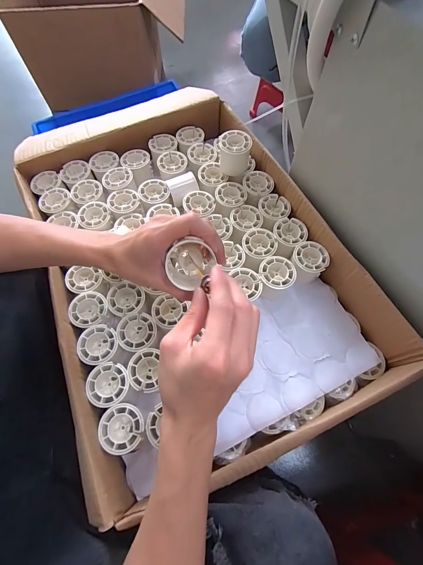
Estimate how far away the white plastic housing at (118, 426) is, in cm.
36.3
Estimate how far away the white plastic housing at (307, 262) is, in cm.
45.8
